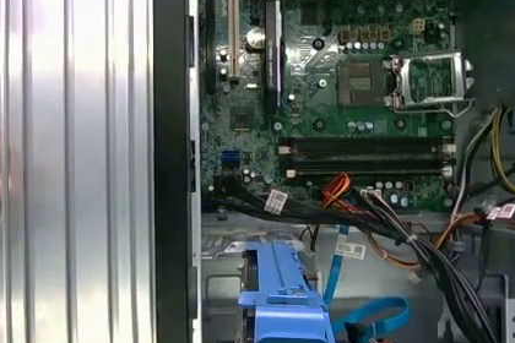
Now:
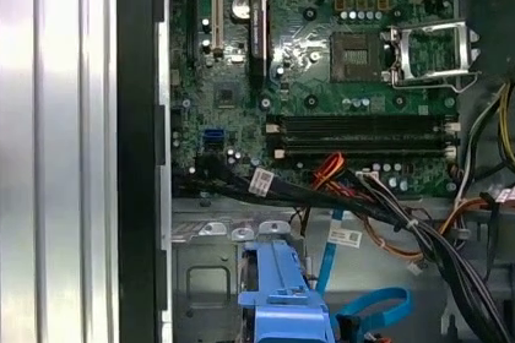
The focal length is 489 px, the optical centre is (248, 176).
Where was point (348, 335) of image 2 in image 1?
[354, 340]
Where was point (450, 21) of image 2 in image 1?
[447, 51]
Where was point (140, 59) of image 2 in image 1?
[174, 101]
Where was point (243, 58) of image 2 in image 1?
[257, 84]
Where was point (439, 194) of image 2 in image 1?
[437, 209]
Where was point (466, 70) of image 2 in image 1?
[461, 97]
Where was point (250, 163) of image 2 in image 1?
[264, 181]
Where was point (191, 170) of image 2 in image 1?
[210, 188]
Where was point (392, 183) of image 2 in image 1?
[394, 199]
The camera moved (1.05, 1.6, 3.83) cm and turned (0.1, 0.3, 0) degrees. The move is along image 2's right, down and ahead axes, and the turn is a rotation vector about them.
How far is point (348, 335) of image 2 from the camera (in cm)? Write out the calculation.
In image 1: (354, 340)
Lens distortion: small
Corrected for the turn = (354, 340) rotated by (-0.1, -0.3, 0) degrees = (351, 341)
Disparity in y = 341 - 335 = 6 px, too small to triangulate
Depth ~ 24.6 cm
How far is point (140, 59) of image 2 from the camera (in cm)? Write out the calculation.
In image 1: (174, 101)
Lens distortion: small
Corrected for the turn = (174, 101) rotated by (-0.1, -0.3, 0) degrees = (171, 102)
Disparity in y = 102 - 59 = 43 px
Pixels from centre = 102 - 176 = -74 px
Depth = (focal length * move down - pixels from centre * move ahead) / disparity = (489 * 1.6 - (-74) * 3.83) / 43 = (782.4 - (-283.42)) / 43 = 1065.82 / 43 = 24.8 cm
